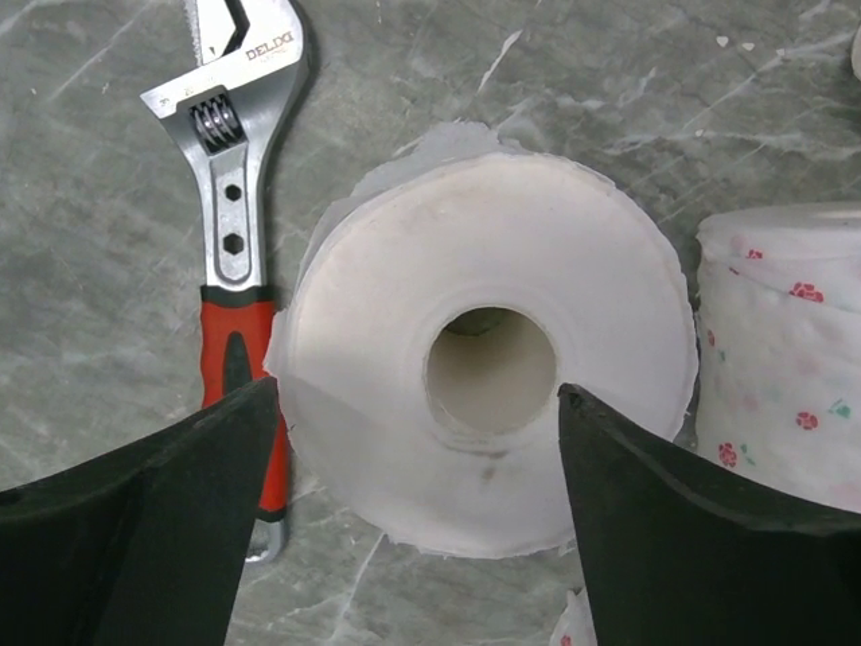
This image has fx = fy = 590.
Question: Which direction should the plain white roll at column 502, row 229 be nudged, left or right, to bring it sideways toward the printed roll at column 846, row 288 in the picture?
Answer: right

Question: Should a planner that only sees the left half of the picture be able to grasp the printed roll at column 846, row 288?
Answer: no

